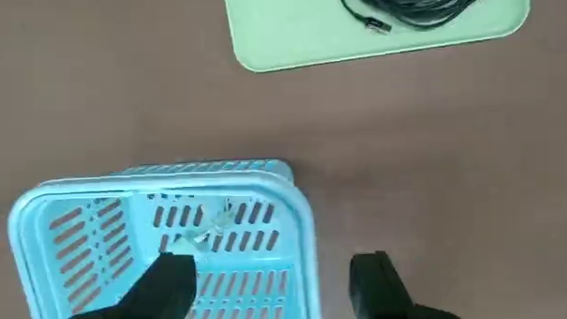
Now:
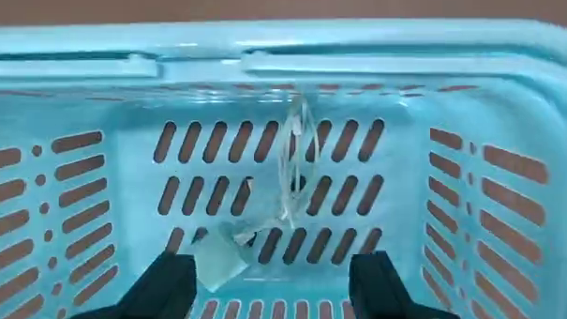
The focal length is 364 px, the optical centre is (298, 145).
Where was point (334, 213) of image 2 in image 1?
[250, 223]
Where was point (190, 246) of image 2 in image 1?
[173, 243]
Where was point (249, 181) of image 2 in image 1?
[201, 207]
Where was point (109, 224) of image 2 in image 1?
[126, 235]
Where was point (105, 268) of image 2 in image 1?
[126, 258]
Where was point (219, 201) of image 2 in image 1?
[186, 219]
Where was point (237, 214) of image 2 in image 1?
[197, 225]
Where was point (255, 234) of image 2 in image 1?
[207, 235]
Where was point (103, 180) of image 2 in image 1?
[121, 212]
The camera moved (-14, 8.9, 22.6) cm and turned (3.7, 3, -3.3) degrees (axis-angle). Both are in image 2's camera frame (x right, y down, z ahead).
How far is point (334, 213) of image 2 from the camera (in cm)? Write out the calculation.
Same point in image 1: (250, 223)
Lens distortion: small
Without the rotation = (250, 223) rotated by (-3.7, -3, 3.3) degrees = (224, 245)
Parallax in x = 224 - 334 = -110 px
Pixels from centre = 224 - 298 = -74 px
Depth = (focal length × move right - pixels from centre × move ahead) / parallax = (364 × (-14) - (-74) × 22.6) / (-110) = (-5096 - (-1672.4)) / (-110) = -3423.6 / (-110) = 31.1 cm
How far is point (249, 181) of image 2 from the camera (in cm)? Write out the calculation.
Same point in image 1: (201, 207)
Lens distortion: small
Without the rotation = (201, 207) rotated by (-3.7, -3, 3.3) degrees = (175, 226)
Parallax in x = 175 - 249 = -74 px
Pixels from centre = 175 - 298 = -123 px
Depth = (focal length × move right - pixels from centre × move ahead) / parallax = (364 × (-14) - (-123) × 22.6) / (-74) = (-5096 - (-2779.8)) / (-74) = -2316.2 / (-74) = 31.3 cm
